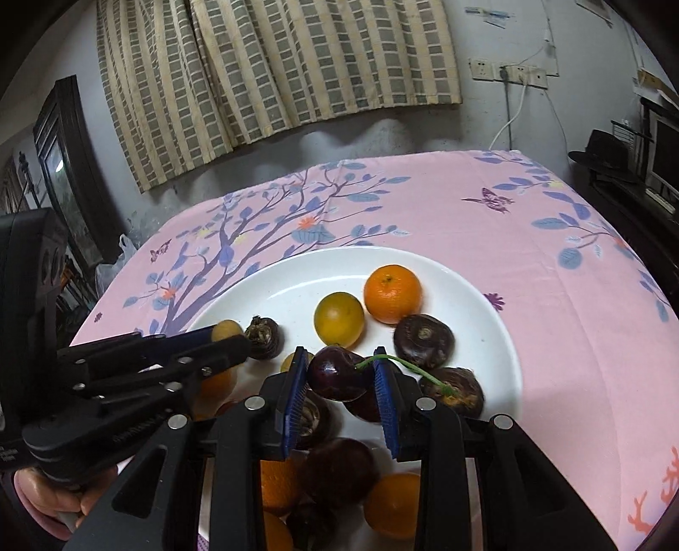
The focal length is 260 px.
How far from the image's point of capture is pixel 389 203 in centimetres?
35.5

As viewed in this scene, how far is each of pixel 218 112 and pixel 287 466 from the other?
942 mm

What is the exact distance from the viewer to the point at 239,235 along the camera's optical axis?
0.38 m

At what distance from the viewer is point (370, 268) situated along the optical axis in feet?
0.77

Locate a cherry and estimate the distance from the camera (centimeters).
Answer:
(337, 373), 10.7 centimeters

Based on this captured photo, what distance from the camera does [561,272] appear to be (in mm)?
179

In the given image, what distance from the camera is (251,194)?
20.40 inches

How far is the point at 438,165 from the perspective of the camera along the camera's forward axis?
416 mm

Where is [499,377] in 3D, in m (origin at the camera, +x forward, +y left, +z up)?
(0.126, -0.092, -0.052)

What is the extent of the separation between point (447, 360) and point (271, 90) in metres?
0.89

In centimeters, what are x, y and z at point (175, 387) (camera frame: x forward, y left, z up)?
(8.7, 6.9, -4.1)

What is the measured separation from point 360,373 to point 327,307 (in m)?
0.08

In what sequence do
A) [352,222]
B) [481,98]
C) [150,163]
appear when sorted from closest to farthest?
[352,222] < [481,98] < [150,163]

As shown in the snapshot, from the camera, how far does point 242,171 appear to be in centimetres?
95.2

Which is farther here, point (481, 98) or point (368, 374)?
point (481, 98)

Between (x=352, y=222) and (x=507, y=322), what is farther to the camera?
(x=352, y=222)

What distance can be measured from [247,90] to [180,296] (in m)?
0.72

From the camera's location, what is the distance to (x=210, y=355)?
13.0 centimetres
